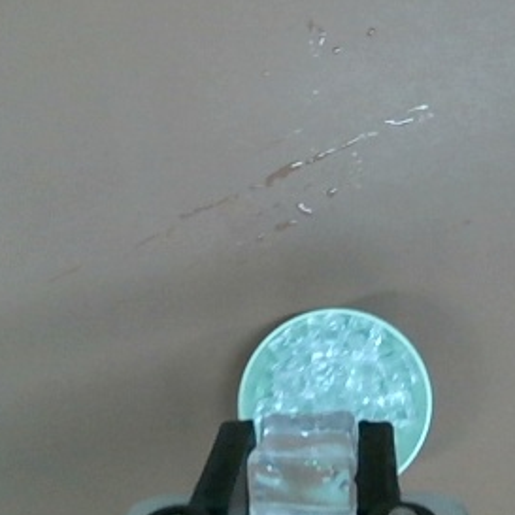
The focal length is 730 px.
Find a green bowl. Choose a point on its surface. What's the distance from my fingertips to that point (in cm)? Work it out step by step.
Where the fingertips would meet: pixel (305, 461), depth ≈ 16.4 cm
Green bowl: pixel (331, 361), depth ≈ 52.7 cm
Ahead = object depth - fingertip depth = 52.7 - 16.4 = 36.3 cm
Right of the fingertips ≈ -0.5 cm
Down from the fingertips ≈ 6.0 cm
Straight-line distance = √(ahead² + right² + down²) = √(36.3² + (-0.5)² + 6.0²) = 36.8 cm
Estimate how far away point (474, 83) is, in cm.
55.4
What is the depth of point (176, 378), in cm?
55.7
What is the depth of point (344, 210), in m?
0.56
